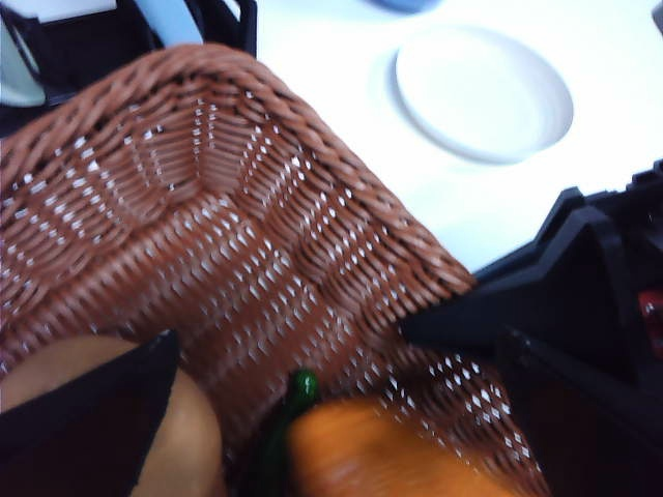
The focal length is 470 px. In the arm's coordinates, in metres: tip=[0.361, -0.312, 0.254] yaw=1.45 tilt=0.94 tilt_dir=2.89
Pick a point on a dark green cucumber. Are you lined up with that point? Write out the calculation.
Dark green cucumber: pixel (267, 468)
Going straight down, the gripper lands at: (309, 409)
Offset right in the picture ≈ -0.015 m
Offset up in the picture ≈ -0.019 m
Picture right, in the arm's axes = (cos(yaw), sin(yaw)) = (cos(1.45), sin(1.45)) = (0.121, 0.993)
Picture up, in the arm's axes = (-sin(yaw), cos(yaw)) = (-0.993, 0.121)
Move = offset right × picture right + offset up × picture up = -0.015 × (0.121, 0.993) + (-0.019) × (-0.993, 0.121) = (0.017, -0.017) m
Target = tip + move = (0.361, -0.312) + (0.017, -0.017) = (0.378, -0.329) m
Distance to move = √(0.017² + (-0.017)²) = 0.024 m
Lined up (within 0.02 m)? 0.024 ≥ 0.02, so no
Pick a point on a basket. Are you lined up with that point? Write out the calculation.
Basket: pixel (184, 199)
Going straight down, the gripper lands at: (309, 409)
Offset right in the picture ≈ -0.069 m
Offset up in the picture ≈ 0.109 m
Picture right, in the arm's axes = (cos(yaw), sin(yaw)) = (cos(1.45), sin(1.45)) = (0.121, 0.993)
Picture up, in the arm's axes = (-sin(yaw), cos(yaw)) = (-0.993, 0.121)
Move = offset right × picture right + offset up × picture up = -0.069 × (0.121, 0.993) + 0.109 × (-0.993, 0.121) = (-0.117, -0.055) m
Target = tip + move = (0.361, -0.312) + (-0.117, -0.055) = (0.244, -0.367) m
Distance to move = √((-0.117)² + (-0.055)²) = 0.129 m
Lined up (within 0.02 m)? 0.129 ≥ 0.02, so no
